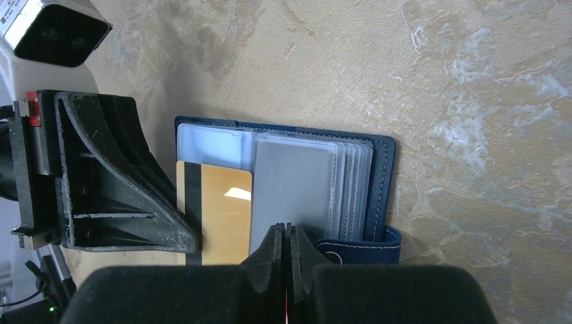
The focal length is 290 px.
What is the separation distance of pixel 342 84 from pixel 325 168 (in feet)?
0.15

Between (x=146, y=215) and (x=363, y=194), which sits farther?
(x=146, y=215)

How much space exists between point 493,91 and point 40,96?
23.0 cm

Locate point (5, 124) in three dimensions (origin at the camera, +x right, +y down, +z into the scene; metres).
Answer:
(-0.193, -0.028, 0.195)

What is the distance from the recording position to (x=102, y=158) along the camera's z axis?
177 mm

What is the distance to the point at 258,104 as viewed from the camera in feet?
0.62

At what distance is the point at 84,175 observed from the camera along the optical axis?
0.19 metres

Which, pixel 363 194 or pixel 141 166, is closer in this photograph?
pixel 363 194

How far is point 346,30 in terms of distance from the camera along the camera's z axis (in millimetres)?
149

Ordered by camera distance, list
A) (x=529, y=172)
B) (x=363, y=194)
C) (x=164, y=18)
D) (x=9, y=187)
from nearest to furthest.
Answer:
(x=529, y=172) → (x=363, y=194) → (x=9, y=187) → (x=164, y=18)

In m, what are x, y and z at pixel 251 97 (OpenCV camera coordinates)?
(-0.026, -0.045, 0.191)

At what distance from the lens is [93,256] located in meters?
0.38

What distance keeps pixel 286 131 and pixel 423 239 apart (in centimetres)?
9.1

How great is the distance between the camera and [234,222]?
0.598 ft

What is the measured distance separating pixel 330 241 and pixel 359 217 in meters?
0.02

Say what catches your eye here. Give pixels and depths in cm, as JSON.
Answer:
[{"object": "gold credit card", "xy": [222, 215], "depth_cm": 18.5}, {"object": "top grey sleeve", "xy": [291, 181], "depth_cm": 15.4}, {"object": "navy card holder", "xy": [382, 181], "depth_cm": 13.8}]

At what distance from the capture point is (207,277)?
3.4 centimetres

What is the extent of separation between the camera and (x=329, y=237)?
0.467 feet
